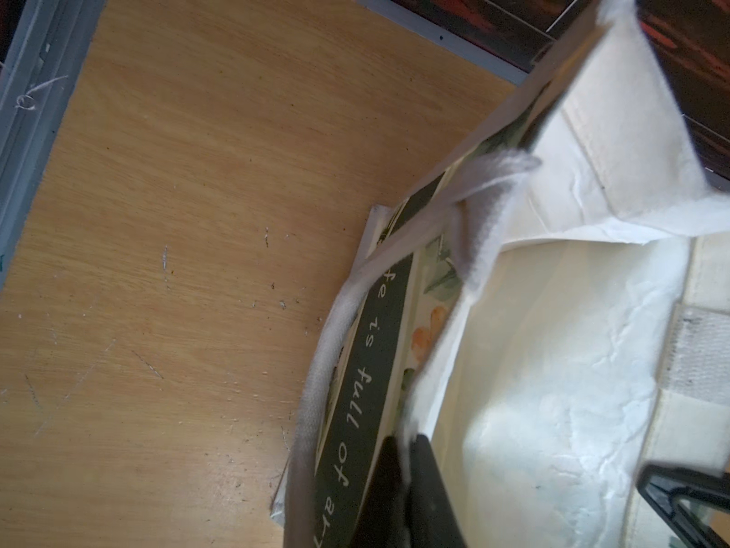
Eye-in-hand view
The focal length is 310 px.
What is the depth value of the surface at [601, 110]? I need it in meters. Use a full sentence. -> In this image, the depth of the surface at [601, 110] is roughly 0.087 meters.
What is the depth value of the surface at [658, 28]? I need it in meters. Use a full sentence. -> In this image, the depth of the surface at [658, 28] is roughly 0.272 meters.
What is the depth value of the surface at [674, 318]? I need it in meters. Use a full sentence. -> In this image, the depth of the surface at [674, 318] is roughly 0.146 meters.
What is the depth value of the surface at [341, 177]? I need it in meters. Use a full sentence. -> In this image, the depth of the surface at [341, 177] is roughly 0.323 meters.
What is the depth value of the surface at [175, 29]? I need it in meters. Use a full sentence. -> In this image, the depth of the surface at [175, 29] is roughly 0.305 meters.
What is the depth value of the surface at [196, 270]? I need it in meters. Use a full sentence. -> In this image, the depth of the surface at [196, 270] is roughly 0.293 meters.
